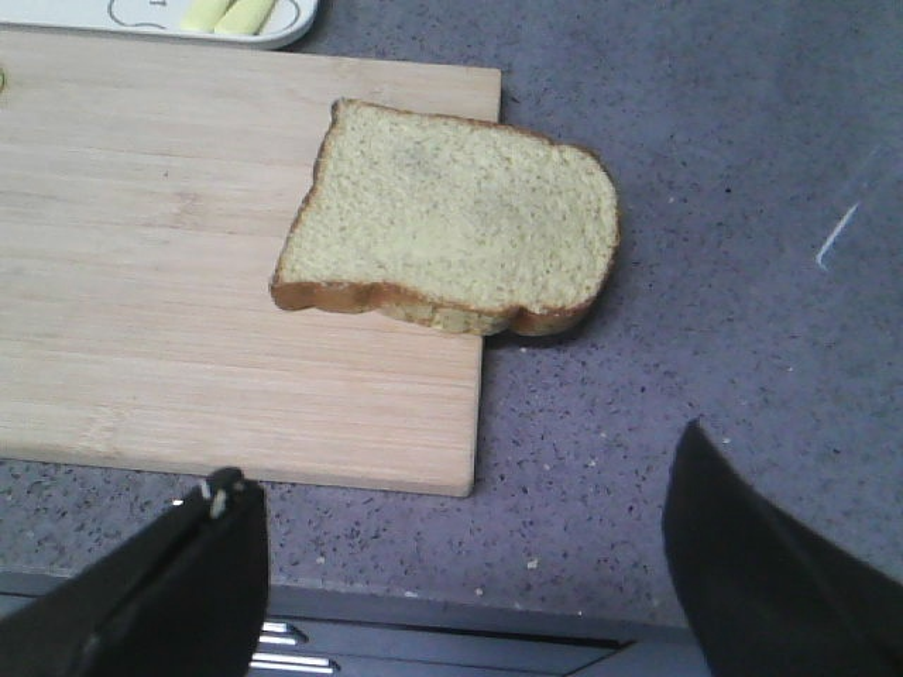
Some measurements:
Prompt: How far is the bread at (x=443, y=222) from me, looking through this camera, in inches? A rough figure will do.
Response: approx. 12 inches

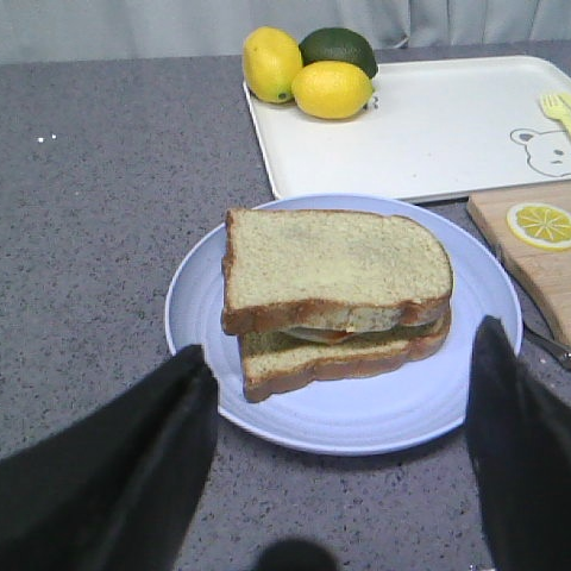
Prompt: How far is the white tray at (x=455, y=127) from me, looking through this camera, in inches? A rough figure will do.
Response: approx. 24 inches

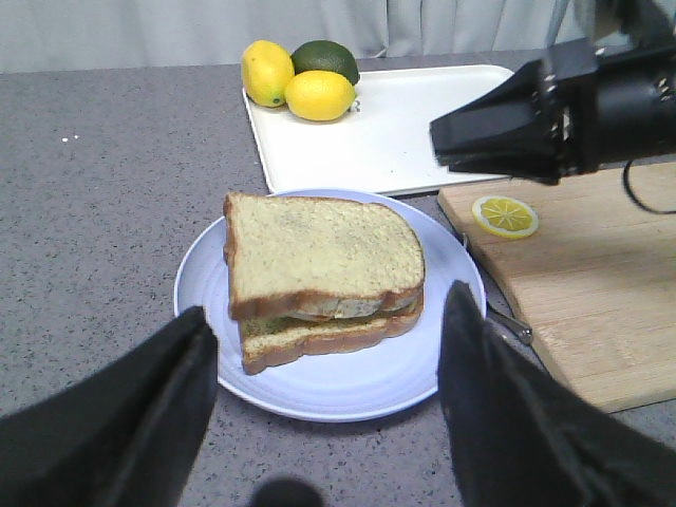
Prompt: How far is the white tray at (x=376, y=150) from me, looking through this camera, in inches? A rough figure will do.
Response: approx. 23 inches

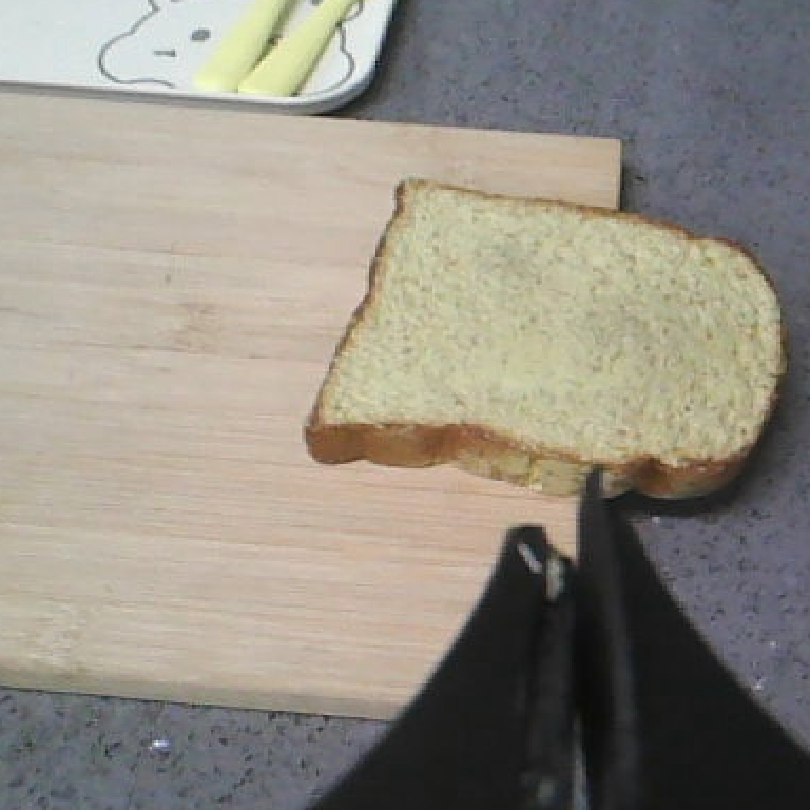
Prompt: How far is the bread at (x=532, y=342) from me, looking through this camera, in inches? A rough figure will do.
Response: approx. 13 inches

